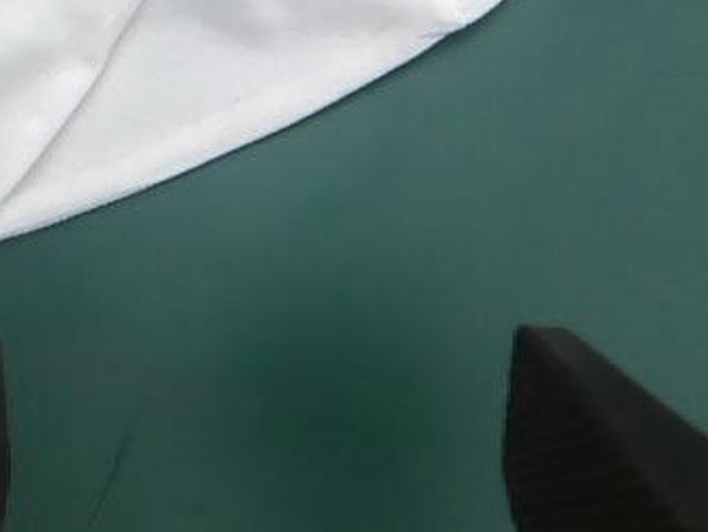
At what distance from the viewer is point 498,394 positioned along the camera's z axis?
28.3cm

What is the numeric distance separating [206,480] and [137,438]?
0.021 m

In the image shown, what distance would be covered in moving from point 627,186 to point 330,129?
8.0cm

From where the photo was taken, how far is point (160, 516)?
0.279m

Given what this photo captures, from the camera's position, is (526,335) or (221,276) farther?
(221,276)

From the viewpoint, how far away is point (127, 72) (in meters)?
0.280

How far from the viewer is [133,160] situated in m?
0.278

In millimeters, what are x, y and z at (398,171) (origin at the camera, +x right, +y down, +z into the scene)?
(12, -26, 286)

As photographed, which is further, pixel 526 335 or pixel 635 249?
pixel 635 249

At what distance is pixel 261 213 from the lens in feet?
0.934

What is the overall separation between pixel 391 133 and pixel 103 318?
9.4 cm

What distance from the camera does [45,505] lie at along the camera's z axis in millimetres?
279

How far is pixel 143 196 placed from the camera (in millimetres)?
284

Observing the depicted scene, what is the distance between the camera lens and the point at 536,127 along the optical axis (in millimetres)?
288

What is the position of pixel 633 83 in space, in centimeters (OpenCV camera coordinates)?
(7.6, -5.0, 28.9)

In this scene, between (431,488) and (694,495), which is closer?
(694,495)

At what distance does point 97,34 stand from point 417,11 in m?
0.089

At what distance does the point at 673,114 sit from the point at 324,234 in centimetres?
9.9

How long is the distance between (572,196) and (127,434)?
0.135 meters

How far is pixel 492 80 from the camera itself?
0.946 ft

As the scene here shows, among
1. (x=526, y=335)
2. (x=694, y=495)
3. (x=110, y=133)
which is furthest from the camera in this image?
(x=110, y=133)

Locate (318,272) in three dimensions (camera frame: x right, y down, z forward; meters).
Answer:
(-0.010, 0.002, 0.284)

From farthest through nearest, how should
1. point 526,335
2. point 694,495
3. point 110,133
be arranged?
point 110,133, point 526,335, point 694,495
